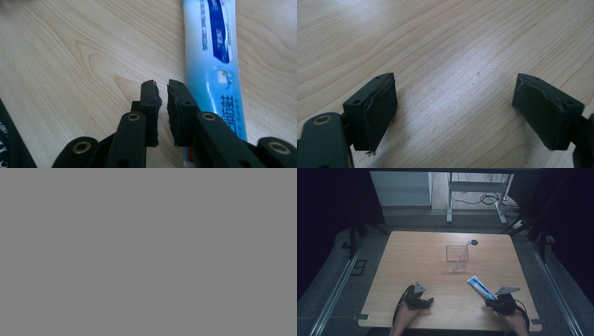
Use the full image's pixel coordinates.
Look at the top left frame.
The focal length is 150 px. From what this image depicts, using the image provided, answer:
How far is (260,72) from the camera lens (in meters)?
0.132

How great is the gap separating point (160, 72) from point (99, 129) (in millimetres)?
76

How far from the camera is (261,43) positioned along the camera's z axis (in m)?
0.142

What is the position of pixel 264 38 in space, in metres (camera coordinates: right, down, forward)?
(0.111, -0.043, 0.144)

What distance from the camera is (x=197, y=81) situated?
10.6 centimetres

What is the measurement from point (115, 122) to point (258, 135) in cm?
11.4

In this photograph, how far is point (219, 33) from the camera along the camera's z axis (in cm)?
12.2

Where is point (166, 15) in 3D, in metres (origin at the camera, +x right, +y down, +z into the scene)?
(0.022, -0.079, 0.174)

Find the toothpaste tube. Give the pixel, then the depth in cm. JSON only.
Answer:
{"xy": [213, 66], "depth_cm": 11.4}

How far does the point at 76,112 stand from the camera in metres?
0.144

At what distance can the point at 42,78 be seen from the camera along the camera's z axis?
166mm

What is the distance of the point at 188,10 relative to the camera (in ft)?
0.487

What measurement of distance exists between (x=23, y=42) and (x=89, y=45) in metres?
0.094

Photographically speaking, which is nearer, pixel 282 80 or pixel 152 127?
pixel 152 127

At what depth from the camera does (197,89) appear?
0.097 meters

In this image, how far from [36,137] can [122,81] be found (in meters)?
0.095

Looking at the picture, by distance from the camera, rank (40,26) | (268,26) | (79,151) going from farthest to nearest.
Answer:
(40,26) > (268,26) > (79,151)

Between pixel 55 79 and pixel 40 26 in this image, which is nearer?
pixel 55 79
